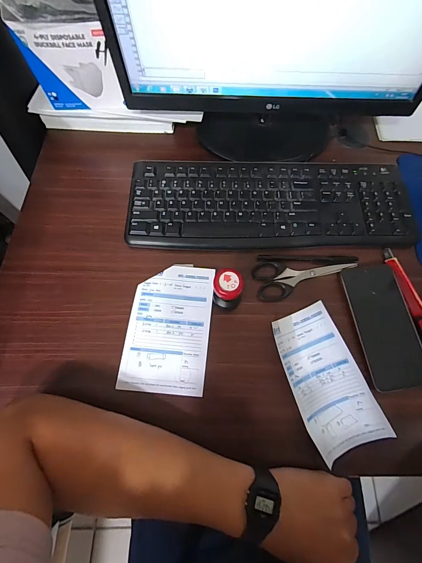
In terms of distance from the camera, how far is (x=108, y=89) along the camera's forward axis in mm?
401

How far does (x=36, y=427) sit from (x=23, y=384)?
10.9 centimetres

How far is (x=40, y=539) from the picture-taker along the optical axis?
0.221 m

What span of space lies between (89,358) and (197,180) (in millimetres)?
295

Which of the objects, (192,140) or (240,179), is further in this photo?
(192,140)

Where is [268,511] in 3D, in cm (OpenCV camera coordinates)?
(5.5, 21.2, 27.0)

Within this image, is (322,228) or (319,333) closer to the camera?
(319,333)

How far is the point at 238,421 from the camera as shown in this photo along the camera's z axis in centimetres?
32.4

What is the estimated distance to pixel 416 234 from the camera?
38.9 centimetres

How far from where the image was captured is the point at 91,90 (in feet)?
1.314

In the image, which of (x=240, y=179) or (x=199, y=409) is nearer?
(x=199, y=409)

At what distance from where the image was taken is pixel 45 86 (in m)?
0.395

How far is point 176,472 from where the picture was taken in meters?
0.282

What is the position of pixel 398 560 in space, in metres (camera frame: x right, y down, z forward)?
(0.550, 0.809, 0.838)

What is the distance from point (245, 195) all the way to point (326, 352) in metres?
0.251

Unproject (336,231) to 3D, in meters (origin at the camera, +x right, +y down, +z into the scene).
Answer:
(0.189, -0.076, 0.394)

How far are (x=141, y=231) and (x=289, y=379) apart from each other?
28.1 centimetres

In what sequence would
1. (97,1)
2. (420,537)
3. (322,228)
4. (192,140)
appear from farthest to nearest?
(420,537) > (192,140) > (322,228) > (97,1)

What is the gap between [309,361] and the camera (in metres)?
0.355

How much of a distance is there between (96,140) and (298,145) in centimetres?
37.1

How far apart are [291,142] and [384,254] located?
264 millimetres

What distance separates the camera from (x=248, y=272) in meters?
0.393

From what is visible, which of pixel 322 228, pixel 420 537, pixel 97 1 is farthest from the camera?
pixel 420 537
